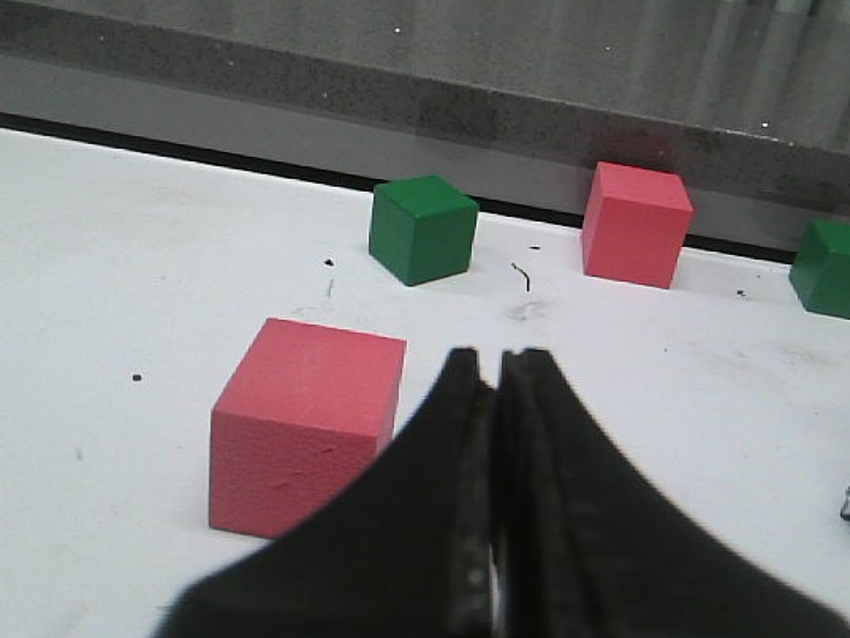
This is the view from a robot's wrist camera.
**Question:** Teleop here, how wide is the green cube at x=423, y=222 so I can set the jaws?
**Answer:** about 6cm

**Question:** Say the depth of the large red cube at x=304, y=412.
**Answer:** about 27cm

